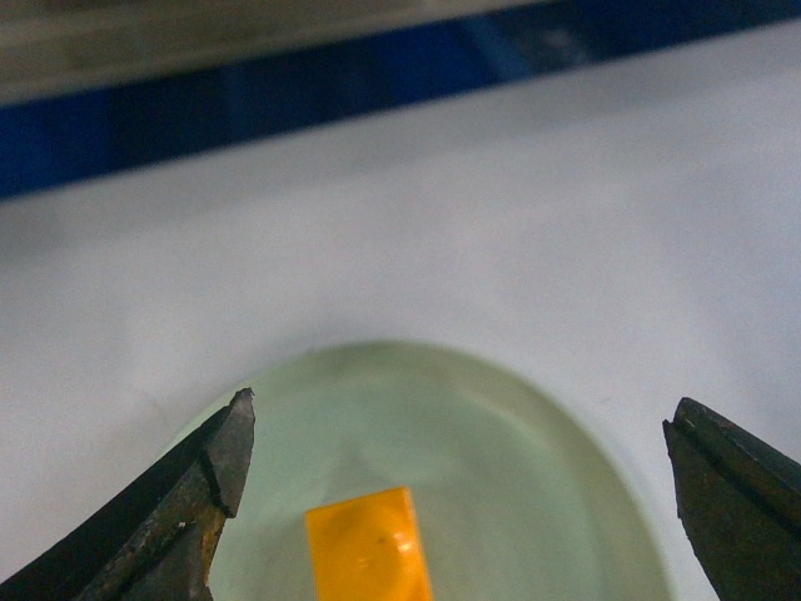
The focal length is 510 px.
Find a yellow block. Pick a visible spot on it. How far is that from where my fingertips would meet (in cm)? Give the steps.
Where the fingertips would meet: at (456, 425), depth ~ 10.0 cm
Yellow block: at (366, 547), depth ~ 13.0 cm
Forward = object depth - fingertip depth = 13.0 - 10.0 = 3.0 cm
Right of the fingertips ~ -2.1 cm
Down from the fingertips ~ 3.9 cm
Distance = sqrt(forward**2 + right**2 + down**2) = sqrt(3.0**2 + (-2.1)**2 + 3.9**2) = 5.3 cm
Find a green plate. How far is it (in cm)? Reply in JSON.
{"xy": [527, 513], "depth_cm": 18.0}
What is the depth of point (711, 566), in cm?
8.0
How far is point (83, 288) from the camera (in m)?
0.215
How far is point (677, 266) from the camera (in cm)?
23.1
